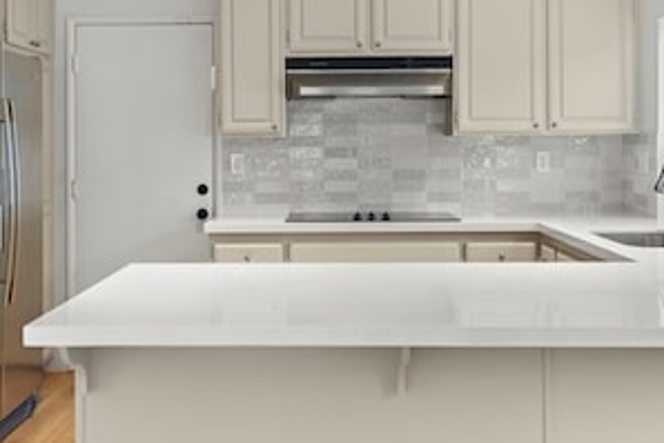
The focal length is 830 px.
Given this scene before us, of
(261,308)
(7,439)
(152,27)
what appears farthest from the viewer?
(152,27)

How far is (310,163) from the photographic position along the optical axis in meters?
4.61

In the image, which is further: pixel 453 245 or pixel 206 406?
pixel 453 245

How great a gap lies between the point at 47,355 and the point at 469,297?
131 inches

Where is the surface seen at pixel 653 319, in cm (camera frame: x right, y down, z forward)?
(67, 20, 176)

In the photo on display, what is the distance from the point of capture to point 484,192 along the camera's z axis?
4628mm

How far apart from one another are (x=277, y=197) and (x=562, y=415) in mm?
2895

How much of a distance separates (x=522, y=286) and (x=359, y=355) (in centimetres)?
48

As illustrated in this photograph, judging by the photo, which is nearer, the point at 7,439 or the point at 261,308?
the point at 261,308

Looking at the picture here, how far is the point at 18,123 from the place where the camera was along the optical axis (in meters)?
3.67

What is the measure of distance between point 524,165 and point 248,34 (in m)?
1.68

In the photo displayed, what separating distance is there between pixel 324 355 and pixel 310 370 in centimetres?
5

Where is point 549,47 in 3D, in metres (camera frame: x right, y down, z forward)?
(1.13, -0.91, 4.27)

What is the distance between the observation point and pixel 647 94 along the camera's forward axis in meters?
4.20

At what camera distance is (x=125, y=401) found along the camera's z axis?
1908 millimetres

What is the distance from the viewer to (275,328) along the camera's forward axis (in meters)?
1.69

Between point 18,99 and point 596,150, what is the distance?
9.90 feet

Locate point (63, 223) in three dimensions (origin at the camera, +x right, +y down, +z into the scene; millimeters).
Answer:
(-1501, 7, 4637)

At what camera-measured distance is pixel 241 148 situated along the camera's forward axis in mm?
4611

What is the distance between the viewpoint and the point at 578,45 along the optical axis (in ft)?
14.0

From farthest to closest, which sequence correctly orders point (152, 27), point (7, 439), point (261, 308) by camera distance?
1. point (152, 27)
2. point (7, 439)
3. point (261, 308)

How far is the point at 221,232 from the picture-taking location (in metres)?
4.11
